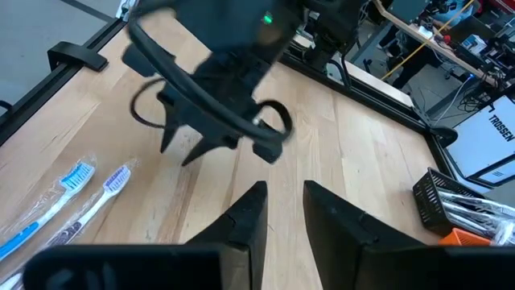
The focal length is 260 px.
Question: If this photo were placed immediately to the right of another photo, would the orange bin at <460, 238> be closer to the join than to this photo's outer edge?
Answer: no

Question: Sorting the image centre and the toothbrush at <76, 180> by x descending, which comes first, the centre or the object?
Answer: the centre

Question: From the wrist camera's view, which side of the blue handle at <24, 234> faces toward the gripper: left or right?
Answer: right

